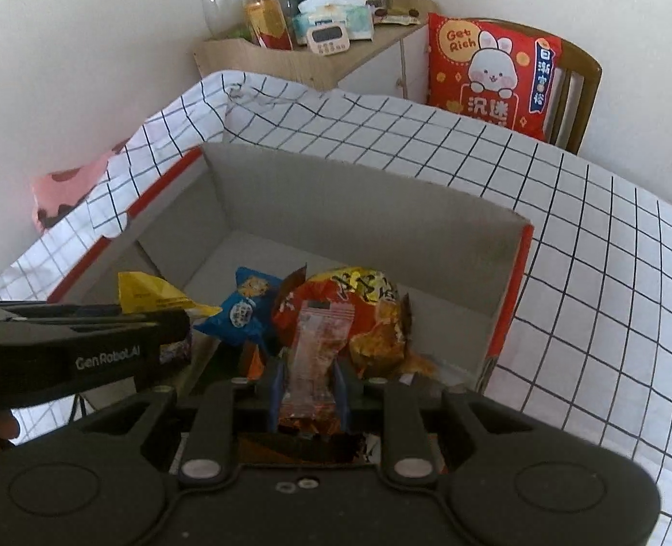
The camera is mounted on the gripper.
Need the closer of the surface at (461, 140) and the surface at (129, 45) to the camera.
the surface at (461, 140)

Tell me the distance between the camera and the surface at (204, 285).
around 323 millimeters

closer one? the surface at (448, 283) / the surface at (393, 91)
the surface at (448, 283)

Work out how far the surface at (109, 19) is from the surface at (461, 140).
around 626 millimeters

